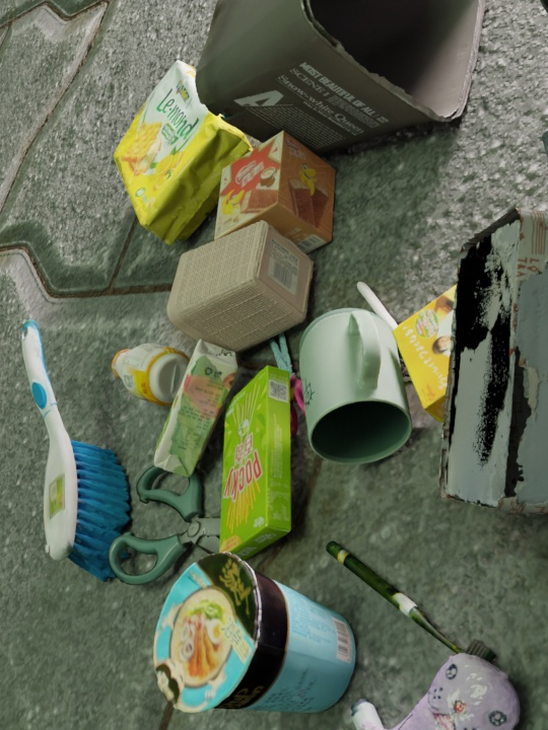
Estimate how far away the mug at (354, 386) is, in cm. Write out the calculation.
Edge pixels: (340, 308), (365, 464)
Physical span ≈ 12.5 cm
Span in pixels = √((365 − 340)² + (464 − 308)²) = 158 px
Focal length ≈ 930 px
Distance = focal length × physical span ÷ span in pixels = 930 × 12.5 ÷ 158 = 73.6 cm
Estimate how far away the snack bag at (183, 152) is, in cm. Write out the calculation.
Edge pixels: (182, 61), (167, 243)
Physical span ≈ 22.4 cm
Span in pixels = √((182 − 167)² + (243 − 61)²) = 183 px
Distance = focal length × physical span ÷ span in pixels = 930 × 22.4 ÷ 183 = 113.8 cm
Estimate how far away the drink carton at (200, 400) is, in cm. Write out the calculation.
Edge pixels: (221, 347), (170, 472)
Physical span ≈ 13.1 cm
Span in pixels = √((221 − 170)² + (472 − 347)²) = 135 px
Distance = focal length × physical span ÷ span in pixels = 930 × 13.1 ÷ 135 = 90.2 cm
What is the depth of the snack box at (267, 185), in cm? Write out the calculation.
Edge pixels: (285, 132), (286, 237)
Physical span ≈ 10.6 cm
Span in pixels = √((286 − 285)² + (237 − 132)²) = 105 px
Distance = focal length × physical span ÷ span in pixels = 930 × 10.6 ÷ 105 = 93.9 cm
